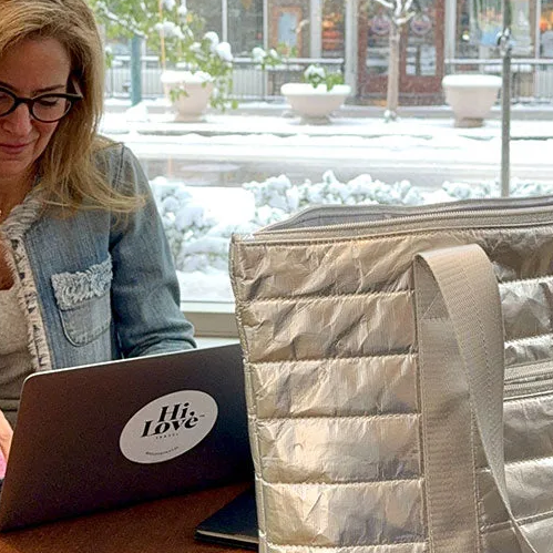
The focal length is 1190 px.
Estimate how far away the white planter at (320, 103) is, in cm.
300.6
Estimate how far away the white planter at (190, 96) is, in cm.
303.1
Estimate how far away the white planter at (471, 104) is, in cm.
295.3
